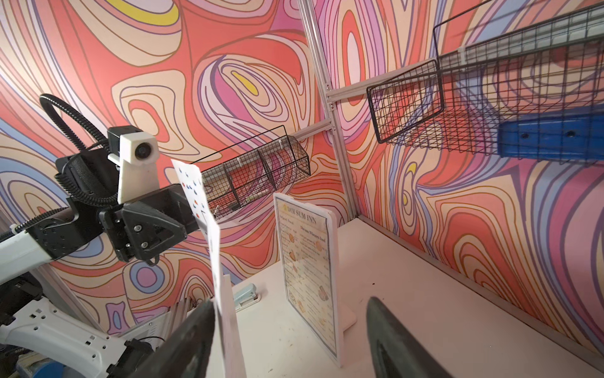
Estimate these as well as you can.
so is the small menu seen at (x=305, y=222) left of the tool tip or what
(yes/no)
No
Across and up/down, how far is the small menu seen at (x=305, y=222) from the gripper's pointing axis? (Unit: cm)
right 2.5 / down 17.0
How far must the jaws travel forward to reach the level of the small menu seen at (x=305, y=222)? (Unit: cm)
30.6
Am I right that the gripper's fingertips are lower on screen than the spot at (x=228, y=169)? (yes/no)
Yes
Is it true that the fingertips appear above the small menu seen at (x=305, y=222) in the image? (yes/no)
No
